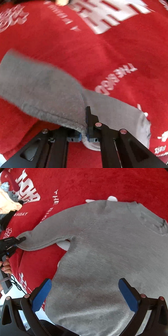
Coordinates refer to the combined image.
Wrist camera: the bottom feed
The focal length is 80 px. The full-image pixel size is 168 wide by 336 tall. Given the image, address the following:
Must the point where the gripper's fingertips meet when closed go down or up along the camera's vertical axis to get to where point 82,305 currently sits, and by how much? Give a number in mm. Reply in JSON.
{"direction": "down", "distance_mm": 78}

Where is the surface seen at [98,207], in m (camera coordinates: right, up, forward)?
(0.047, 0.146, 0.230)

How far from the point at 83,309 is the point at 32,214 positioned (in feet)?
1.633

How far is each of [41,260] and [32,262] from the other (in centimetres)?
5.4

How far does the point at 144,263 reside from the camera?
15.4 centimetres

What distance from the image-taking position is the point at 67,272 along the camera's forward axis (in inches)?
7.32

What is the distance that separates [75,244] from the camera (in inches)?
7.79

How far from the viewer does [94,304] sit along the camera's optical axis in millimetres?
148

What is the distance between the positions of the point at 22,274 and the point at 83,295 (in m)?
0.287

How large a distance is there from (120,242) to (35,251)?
286mm

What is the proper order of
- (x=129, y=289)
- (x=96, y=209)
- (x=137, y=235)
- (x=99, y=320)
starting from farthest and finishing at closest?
1. (x=96, y=209)
2. (x=137, y=235)
3. (x=99, y=320)
4. (x=129, y=289)

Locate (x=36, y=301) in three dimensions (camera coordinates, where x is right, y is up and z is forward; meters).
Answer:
(-0.052, -0.053, 0.063)

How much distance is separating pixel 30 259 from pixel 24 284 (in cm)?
12.1

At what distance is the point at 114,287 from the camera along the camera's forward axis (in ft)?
0.504

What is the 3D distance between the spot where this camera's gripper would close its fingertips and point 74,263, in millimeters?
68

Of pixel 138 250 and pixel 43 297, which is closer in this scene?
pixel 43 297

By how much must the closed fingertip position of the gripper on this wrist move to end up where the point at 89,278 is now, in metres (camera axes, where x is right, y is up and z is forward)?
(0.009, -0.016, 0.044)

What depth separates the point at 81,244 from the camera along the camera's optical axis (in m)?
0.195

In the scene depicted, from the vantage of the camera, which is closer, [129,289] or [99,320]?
[129,289]

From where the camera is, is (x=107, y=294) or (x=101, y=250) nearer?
(x=107, y=294)

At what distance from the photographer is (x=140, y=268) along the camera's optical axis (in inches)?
5.98

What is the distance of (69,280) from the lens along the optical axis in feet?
0.588

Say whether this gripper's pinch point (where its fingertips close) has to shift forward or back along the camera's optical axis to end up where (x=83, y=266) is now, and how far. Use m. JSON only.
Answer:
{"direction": "forward", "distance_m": 0.055}

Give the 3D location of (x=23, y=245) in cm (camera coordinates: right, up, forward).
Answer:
(-23.8, 3.0, 24.6)

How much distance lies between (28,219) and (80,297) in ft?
1.513

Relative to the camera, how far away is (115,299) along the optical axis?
14.4 cm

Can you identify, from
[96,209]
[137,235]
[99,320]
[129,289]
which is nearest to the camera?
[129,289]
